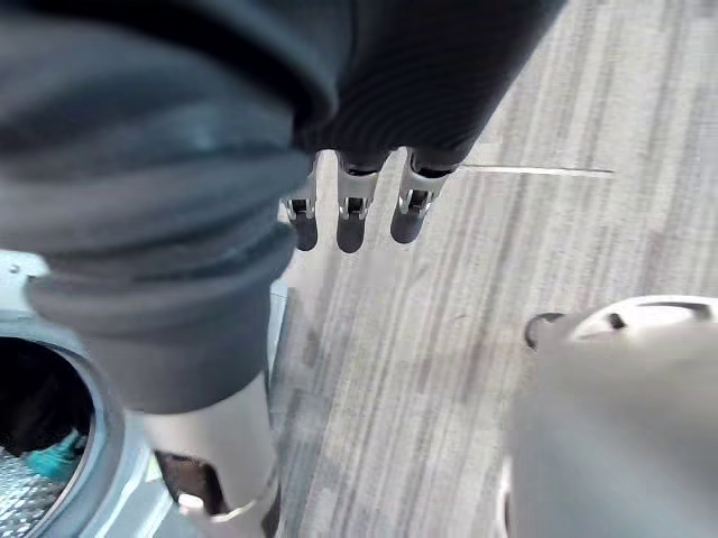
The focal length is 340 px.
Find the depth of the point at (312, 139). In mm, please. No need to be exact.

63

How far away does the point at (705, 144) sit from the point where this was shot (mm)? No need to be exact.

457

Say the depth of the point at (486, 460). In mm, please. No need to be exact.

514

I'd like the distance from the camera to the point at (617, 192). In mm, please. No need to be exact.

493

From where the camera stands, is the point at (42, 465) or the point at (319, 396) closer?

point at (42, 465)

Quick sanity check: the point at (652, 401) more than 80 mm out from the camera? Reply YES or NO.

YES

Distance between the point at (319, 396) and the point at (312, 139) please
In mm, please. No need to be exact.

630

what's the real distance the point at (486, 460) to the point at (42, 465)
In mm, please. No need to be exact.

591

